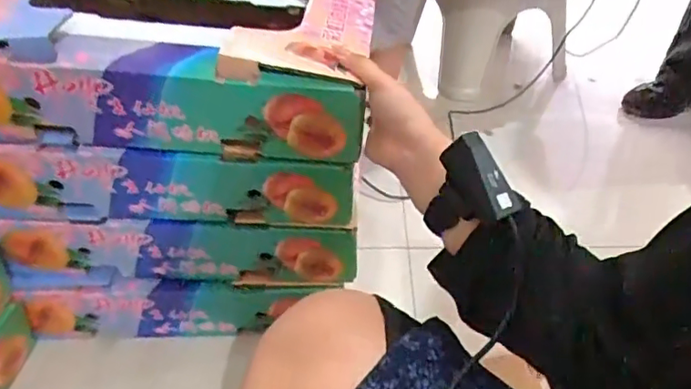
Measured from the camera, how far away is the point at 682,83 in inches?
45.14

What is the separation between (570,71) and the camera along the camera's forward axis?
4.002 feet

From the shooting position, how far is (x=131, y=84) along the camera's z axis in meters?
0.520

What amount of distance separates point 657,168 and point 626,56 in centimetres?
29.9

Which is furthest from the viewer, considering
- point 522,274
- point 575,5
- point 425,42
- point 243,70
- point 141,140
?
point 425,42

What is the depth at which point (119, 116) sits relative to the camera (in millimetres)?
547

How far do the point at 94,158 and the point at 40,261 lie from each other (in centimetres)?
16.5

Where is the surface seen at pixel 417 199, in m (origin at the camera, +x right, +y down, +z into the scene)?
(0.063, 0.005, 0.489)

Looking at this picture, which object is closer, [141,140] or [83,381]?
[141,140]

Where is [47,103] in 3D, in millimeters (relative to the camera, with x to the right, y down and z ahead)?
(-266, -84, 543)

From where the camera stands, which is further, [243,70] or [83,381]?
[83,381]

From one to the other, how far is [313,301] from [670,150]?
38.17 inches

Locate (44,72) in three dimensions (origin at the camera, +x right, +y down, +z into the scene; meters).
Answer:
(-0.258, -0.107, 0.517)

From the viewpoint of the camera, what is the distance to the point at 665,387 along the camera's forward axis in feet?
1.231

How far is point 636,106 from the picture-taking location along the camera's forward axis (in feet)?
3.823

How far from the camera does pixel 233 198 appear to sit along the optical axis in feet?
1.996

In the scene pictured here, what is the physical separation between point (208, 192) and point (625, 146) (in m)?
0.911

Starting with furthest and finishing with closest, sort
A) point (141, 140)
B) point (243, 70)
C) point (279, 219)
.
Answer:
point (279, 219) > point (141, 140) > point (243, 70)

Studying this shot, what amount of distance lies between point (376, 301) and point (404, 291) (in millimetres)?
373

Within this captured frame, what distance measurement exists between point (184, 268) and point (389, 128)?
32.0 cm

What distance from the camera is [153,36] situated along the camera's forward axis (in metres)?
0.559

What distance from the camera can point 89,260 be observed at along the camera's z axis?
0.673 m

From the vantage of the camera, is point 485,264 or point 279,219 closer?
point 485,264
